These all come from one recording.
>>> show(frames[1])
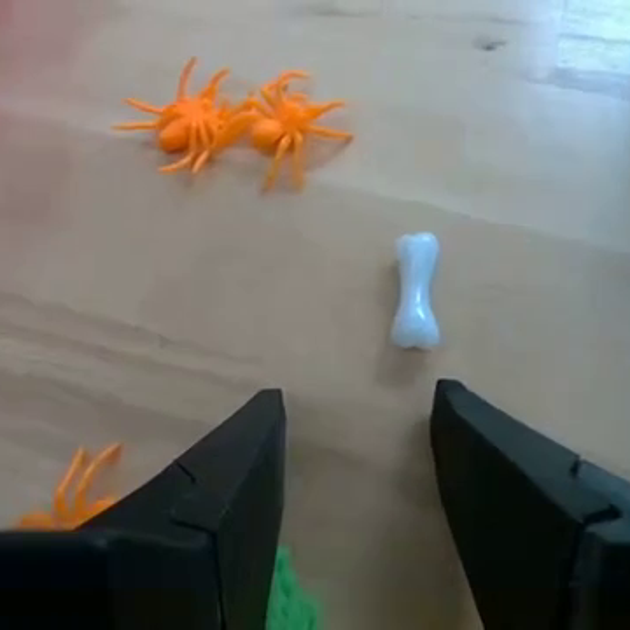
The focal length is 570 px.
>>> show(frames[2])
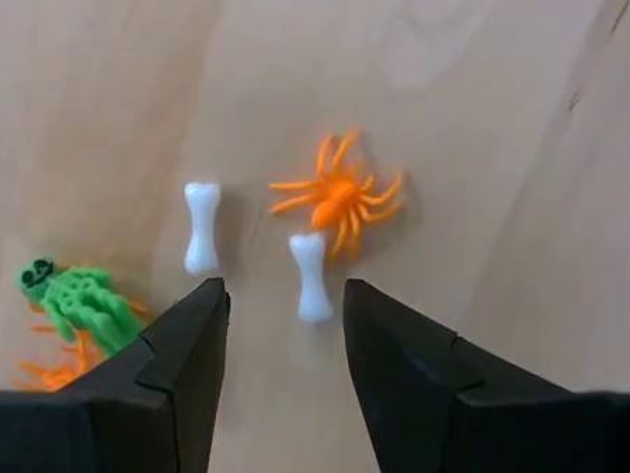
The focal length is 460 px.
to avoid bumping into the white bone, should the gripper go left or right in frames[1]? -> Left
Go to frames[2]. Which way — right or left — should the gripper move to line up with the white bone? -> Left
